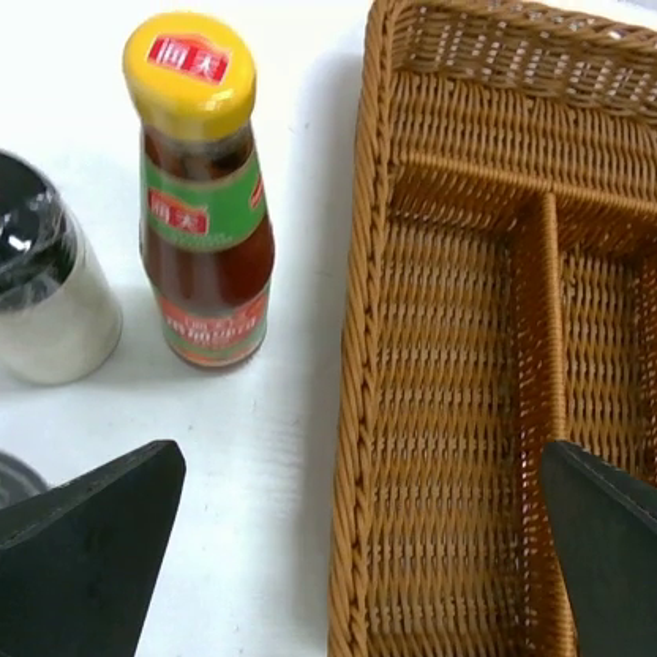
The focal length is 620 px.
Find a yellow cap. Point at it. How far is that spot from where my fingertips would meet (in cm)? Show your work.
Where the fingertips would meet: at (358, 456), depth: about 14.9 cm
Yellow cap: at (188, 67), depth: about 15.4 cm
Forward = object depth - fingertip depth = 15.4 - 14.9 = 0.5 cm
Right of the fingertips: about -4.3 cm
Down from the fingertips: about -9.7 cm
Distance = sqrt(forward^2 + right^2 + down^2) = sqrt(0.5^2 + (-4.3)^2 + (-9.7)^2) = 10.6 cm
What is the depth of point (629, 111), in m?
0.422
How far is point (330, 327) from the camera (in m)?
0.348
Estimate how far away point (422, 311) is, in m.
0.355
